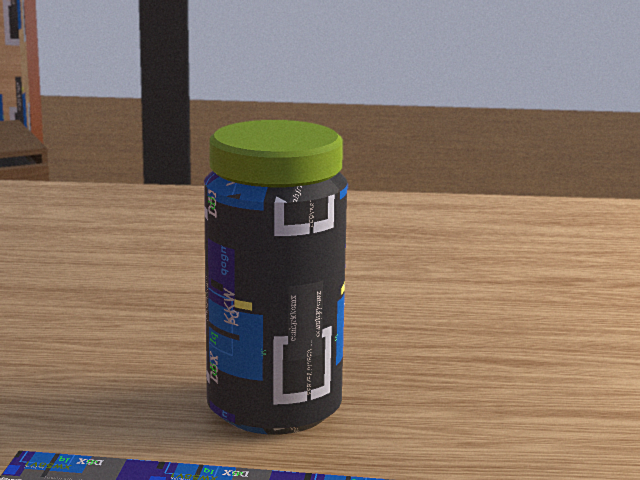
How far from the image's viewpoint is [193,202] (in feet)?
2.89

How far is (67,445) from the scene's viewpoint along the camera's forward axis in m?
0.56

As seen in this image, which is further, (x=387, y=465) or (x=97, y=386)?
(x=97, y=386)

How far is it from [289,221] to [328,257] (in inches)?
1.04

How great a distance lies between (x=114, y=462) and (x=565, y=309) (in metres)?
0.32

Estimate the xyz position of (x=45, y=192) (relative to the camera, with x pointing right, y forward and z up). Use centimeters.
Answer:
(-18.6, 89.7, 3.2)

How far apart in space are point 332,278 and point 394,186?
3.38 m

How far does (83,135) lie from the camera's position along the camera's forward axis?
441.6cm

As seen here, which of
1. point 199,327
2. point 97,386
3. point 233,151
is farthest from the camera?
point 199,327

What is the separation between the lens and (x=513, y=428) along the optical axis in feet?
1.91

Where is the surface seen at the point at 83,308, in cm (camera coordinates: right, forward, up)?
(-12.5, 70.3, -3.6)

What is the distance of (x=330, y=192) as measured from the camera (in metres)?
0.54

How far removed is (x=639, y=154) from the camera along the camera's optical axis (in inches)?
169.76

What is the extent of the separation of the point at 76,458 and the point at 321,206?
0.14 meters

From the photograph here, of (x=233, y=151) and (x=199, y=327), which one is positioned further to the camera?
(x=199, y=327)

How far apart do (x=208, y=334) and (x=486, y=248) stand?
0.916 feet

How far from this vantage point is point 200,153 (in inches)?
166.56

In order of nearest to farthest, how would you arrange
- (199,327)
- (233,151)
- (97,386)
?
1. (233,151)
2. (97,386)
3. (199,327)

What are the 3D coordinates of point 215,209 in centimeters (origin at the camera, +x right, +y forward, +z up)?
(-4.3, 54.5, 1.3)

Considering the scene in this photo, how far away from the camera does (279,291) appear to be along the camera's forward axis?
1.785 feet

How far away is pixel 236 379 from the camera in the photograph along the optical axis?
0.56 meters

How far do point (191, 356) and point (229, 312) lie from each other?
0.331 ft
